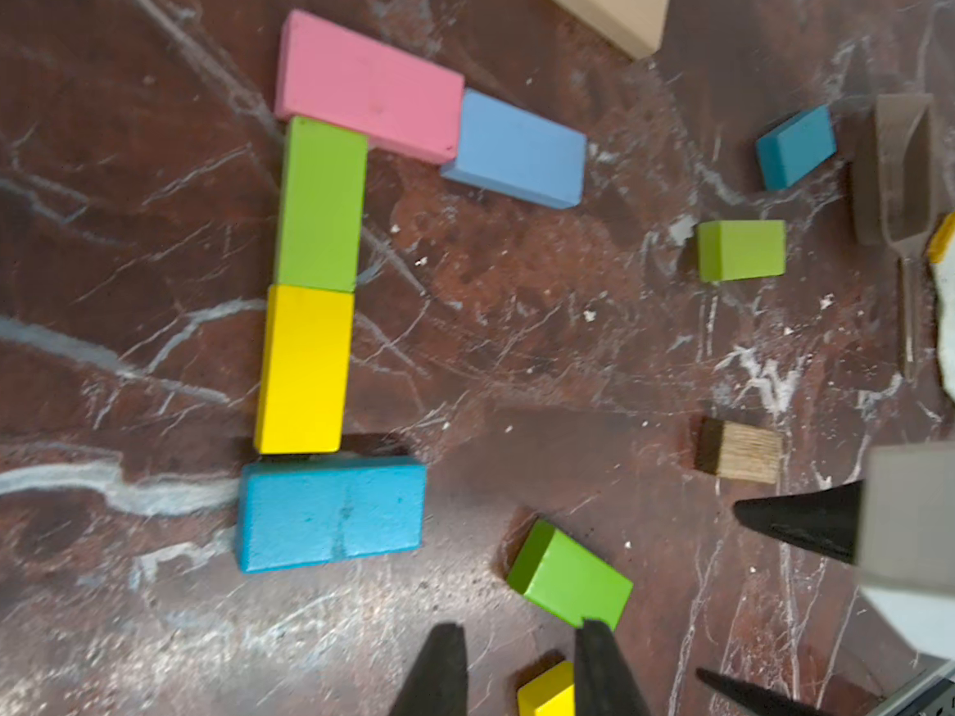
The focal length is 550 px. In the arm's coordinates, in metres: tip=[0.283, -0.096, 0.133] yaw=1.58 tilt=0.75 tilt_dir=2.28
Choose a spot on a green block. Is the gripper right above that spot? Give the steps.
Green block: pixel (560, 575)
Where the gripper would land: (334, 498)
Error right in the picture ~ 0.097 m
Error up in the picture ~ -0.048 m
Picture right, in the arm's axes = (cos(yaw), sin(yaw)) = (cos(1.58), sin(1.58)) = (-0.009, 1.000)
Picture up, in the arm's axes = (-sin(yaw), cos(yaw)) = (-1.000, -0.009)
Move = error right * picture right + error up * picture up = 0.097 * (-0.009, 1.000) + (-0.048) * (-1.000, -0.009) = (0.047, 0.097) m
New position = tip + move = (0.283, -0.096) + (0.047, 0.097) = (0.330, 0.001) m
Length of the move = sqrt(0.047**2 + 0.097**2) = 0.108 m
Lined up (within 0.02 m)? 0.108 >= 0.02, so no
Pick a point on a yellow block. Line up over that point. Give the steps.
Yellow block: pixel (309, 315)
Where the gripper would land: (334, 498)
Error right in the picture ~ -0.007 m
Error up in the picture ~ 0.056 m
Picture right, in the arm's axes = (cos(yaw), sin(yaw)) = (cos(1.58), sin(1.58)) = (-0.009, 1.000)
Picture up, in the arm's axes = (-sin(yaw), cos(yaw)) = (-1.000, -0.009)
Move = error right * picture right + error up * picture up = -0.007 * (-0.009, 1.000) + 0.056 * (-1.000, -0.009) = (-0.056, -0.008) m
New position = tip + move = (0.283, -0.096) + (-0.056, -0.008) = (0.227, -0.104) m
Length of the move = sqrt((-0.056)**2 + (-0.008)**2) = 0.057 m
Lined up before the move (within 0.02 m)? 0.057 >= 0.02, so no
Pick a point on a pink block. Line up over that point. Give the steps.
Pink block: pixel (353, 83)
Where the gripper would land: (334, 498)
Error right in the picture ~ 0.005 m
Error up in the picture ~ 0.128 m
Picture right, in the arm's axes = (cos(yaw), sin(yaw)) = (cos(1.58), sin(1.58)) = (-0.009, 1.000)
Picture up, in the arm's axes = (-sin(yaw), cos(yaw)) = (-1.000, -0.009)
Move = error right * picture right + error up * picture up = 0.005 * (-0.009, 1.000) + 0.128 * (-1.000, -0.009) = (-0.128, 0.004) m
New position = tip + move = (0.283, -0.096) + (-0.128, 0.004) = (0.155, -0.092) m
Length of the move = sqrt((-0.128)**2 + 0.004**2) = 0.128 m
Lined up before the move (within 0.02 m)? 0.128 >= 0.02, so no
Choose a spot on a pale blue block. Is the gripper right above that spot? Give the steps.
Pale blue block: pixel (522, 155)
Where the gripper would land: (334, 498)
Error right in the picture ~ 0.073 m
Error up in the picture ~ 0.117 m
Picture right, in the arm's axes = (cos(yaw), sin(yaw)) = (cos(1.58), sin(1.58)) = (-0.009, 1.000)
Picture up, in the arm's axes = (-sin(yaw), cos(yaw)) = (-1.000, -0.009)
Move = error right * picture right + error up * picture up = 0.073 * (-0.009, 1.000) + 0.117 * (-1.000, -0.009) = (-0.118, 0.072) m
New position = tip + move = (0.283, -0.096) + (-0.118, 0.072) = (0.165, -0.024) m
Length of the move = sqrt((-0.118)**2 + 0.072**2) = 0.138 m
Lined up (within 0.02 m)? 0.138 >= 0.02, so no
